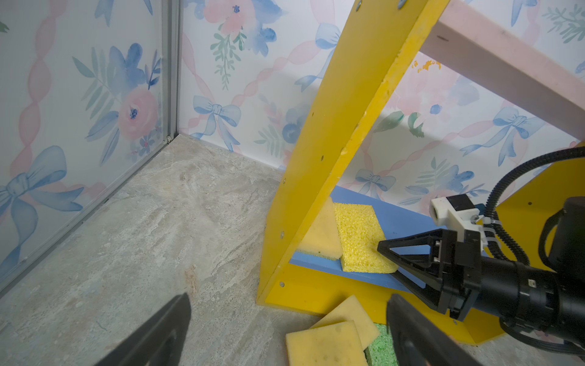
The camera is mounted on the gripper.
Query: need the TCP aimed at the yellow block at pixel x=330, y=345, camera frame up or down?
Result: down
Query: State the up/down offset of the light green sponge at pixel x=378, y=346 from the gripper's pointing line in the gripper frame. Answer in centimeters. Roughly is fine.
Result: down by 31
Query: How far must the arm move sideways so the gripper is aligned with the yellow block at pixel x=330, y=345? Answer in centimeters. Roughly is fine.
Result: right by 7
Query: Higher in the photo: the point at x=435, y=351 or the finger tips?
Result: the finger tips
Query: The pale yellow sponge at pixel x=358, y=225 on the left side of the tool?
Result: no
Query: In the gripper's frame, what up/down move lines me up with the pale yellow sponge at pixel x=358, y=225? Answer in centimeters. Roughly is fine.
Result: down by 12
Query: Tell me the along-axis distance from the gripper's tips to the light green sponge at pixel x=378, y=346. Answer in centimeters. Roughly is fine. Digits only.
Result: 15
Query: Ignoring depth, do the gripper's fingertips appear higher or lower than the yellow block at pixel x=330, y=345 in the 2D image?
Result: higher
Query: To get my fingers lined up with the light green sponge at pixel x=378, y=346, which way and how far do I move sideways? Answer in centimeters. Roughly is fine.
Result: right by 17
